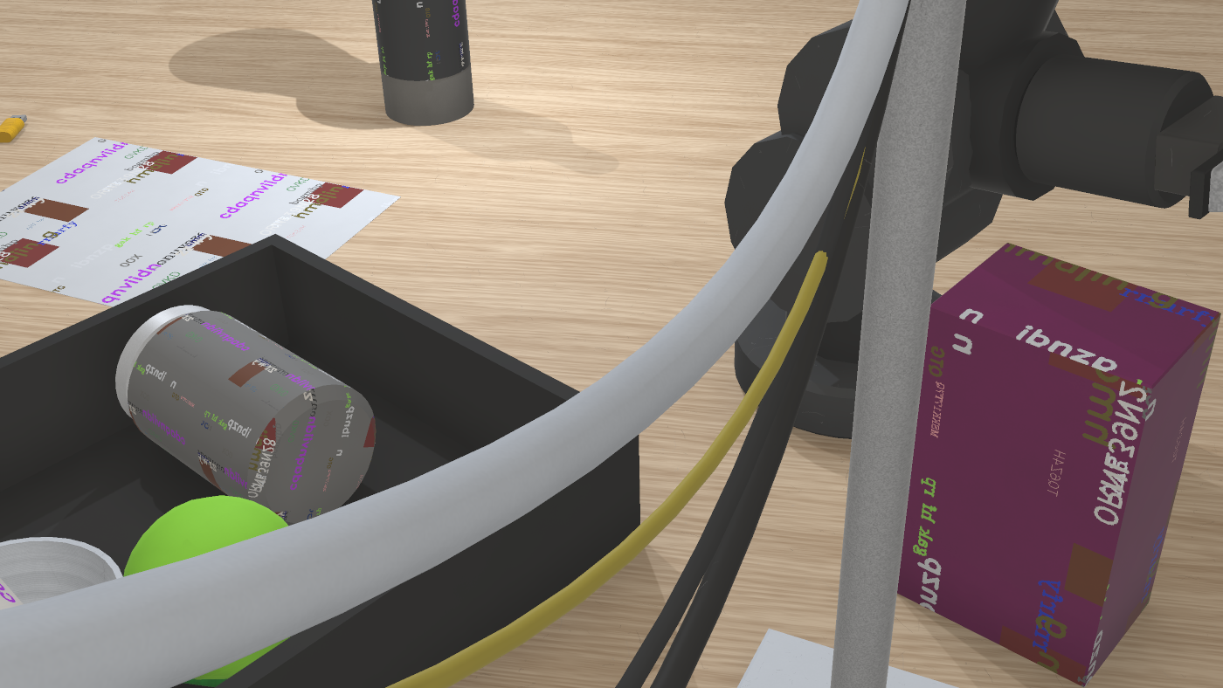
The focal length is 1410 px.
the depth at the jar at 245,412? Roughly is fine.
71 cm.
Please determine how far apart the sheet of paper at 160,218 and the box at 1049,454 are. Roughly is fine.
70 cm.
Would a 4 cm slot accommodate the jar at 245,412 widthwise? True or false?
False.
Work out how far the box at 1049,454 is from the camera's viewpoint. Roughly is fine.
60 cm.
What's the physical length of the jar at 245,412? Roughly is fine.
15 cm.
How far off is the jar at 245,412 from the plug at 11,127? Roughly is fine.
60 cm.
